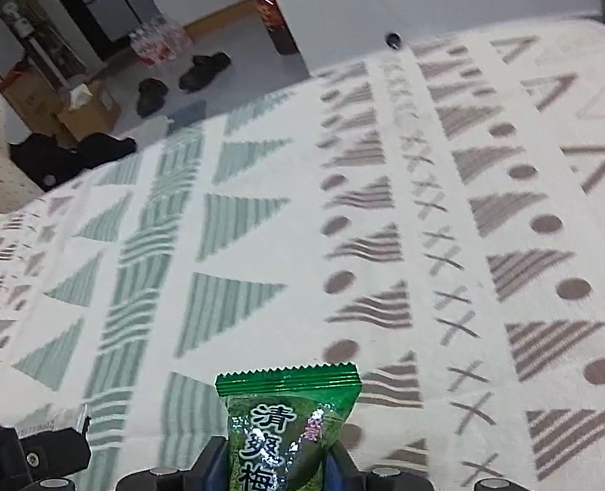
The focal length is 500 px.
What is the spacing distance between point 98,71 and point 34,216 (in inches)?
108.17

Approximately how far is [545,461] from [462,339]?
73 mm

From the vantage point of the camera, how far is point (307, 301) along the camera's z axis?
0.927ft

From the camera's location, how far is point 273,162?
402mm

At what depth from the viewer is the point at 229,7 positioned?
95.29 inches

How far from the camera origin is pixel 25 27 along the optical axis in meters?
2.55

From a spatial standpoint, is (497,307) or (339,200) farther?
(339,200)

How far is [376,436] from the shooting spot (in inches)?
8.29

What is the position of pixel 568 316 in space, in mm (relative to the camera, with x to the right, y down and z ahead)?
(123, 29, 208)

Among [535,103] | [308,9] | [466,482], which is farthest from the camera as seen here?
[308,9]

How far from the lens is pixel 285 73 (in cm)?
167.4

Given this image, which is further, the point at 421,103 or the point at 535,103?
the point at 421,103

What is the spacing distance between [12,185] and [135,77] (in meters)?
1.68

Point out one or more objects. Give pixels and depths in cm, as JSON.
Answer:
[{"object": "green plum candy", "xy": [282, 458], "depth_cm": 12.1}]

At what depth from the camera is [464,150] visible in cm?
31.7

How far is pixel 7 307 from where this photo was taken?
0.45 meters

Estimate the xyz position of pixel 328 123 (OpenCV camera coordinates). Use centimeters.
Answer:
(2.2, -10.1, 40.8)

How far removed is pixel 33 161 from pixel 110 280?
4.059ft
